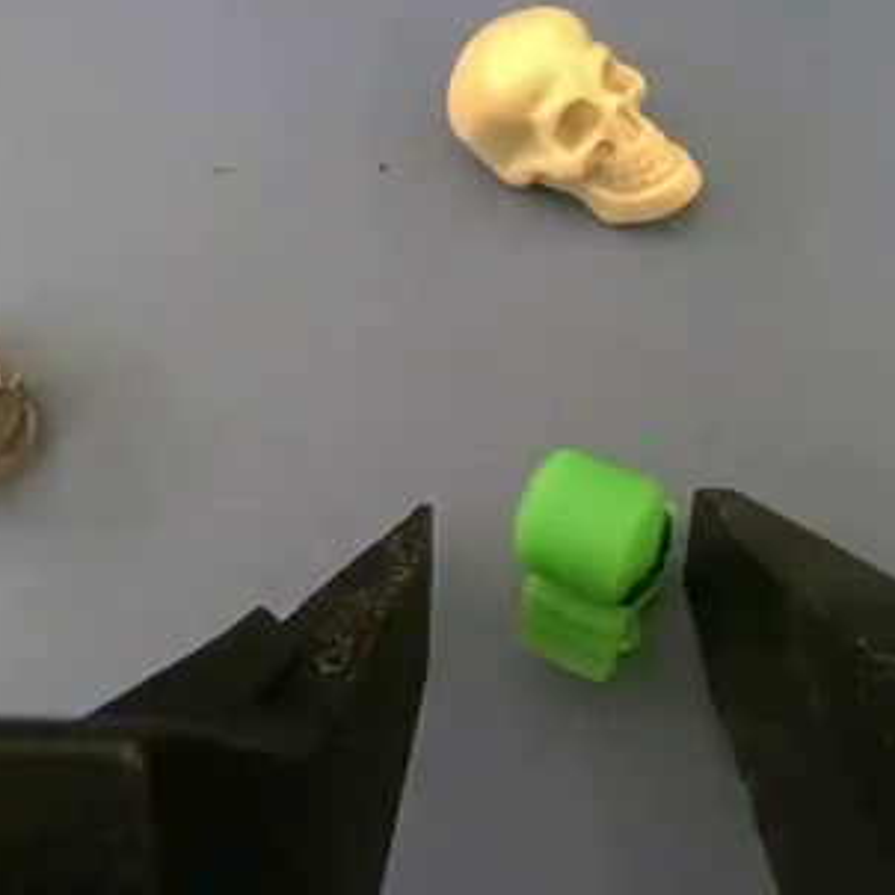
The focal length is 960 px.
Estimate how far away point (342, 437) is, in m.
0.117
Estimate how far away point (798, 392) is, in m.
0.111
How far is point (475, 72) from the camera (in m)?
0.120
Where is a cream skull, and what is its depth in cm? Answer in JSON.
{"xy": [552, 125], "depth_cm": 11.7}
